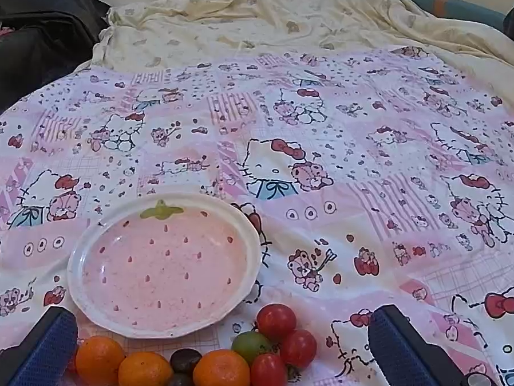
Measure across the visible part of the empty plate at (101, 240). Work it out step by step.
Physical size ~ 19.8 cm
Edge pixels: (74, 301), (254, 229)
Size in the image = sqrt((254 - 74)**2 + (301 - 229)**2) = 194 px
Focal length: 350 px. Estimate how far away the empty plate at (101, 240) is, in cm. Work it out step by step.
Distance = focal length * physical size / size in the image = 350 * 19.8 / 194 = 35.7 cm
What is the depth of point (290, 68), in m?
0.780
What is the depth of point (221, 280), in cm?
35.1
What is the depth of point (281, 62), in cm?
82.7
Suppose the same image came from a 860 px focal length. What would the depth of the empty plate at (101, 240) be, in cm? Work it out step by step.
Distance = focal length * physical size / size in the image = 860 * 19.8 / 194 = 87.8 cm
